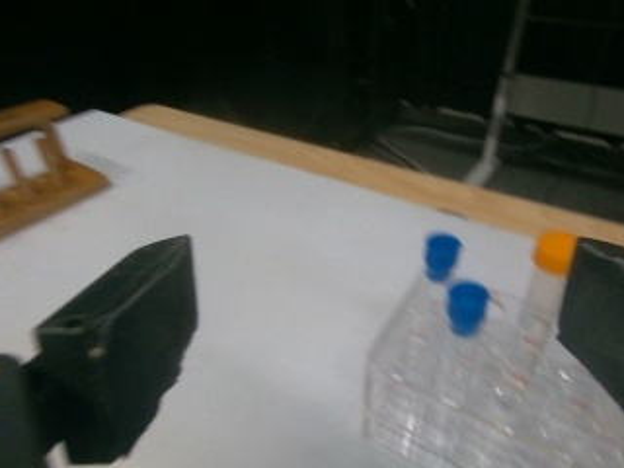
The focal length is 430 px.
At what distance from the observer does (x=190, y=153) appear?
538 millimetres

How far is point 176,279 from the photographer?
8.3cm

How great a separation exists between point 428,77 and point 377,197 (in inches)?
75.23

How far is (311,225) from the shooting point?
40.4 centimetres

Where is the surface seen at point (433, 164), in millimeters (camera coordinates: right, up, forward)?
(511, 290, 1751)

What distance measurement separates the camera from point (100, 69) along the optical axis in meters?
1.370

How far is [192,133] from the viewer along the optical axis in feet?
2.069

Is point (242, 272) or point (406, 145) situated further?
point (406, 145)

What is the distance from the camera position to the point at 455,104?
6.941 feet

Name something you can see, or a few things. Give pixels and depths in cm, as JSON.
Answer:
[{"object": "orange-capped tube", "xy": [552, 252], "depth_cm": 17.5}]

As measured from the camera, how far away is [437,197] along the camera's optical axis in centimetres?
46.7

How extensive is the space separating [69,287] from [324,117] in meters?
1.438

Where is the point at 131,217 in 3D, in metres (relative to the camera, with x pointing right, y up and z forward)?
(-0.177, 0.016, 0.425)

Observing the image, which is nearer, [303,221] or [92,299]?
[92,299]

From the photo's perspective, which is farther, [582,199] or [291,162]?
[582,199]

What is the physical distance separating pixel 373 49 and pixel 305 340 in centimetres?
153.8

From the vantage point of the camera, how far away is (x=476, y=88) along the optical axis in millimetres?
2021

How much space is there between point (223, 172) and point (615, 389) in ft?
1.507
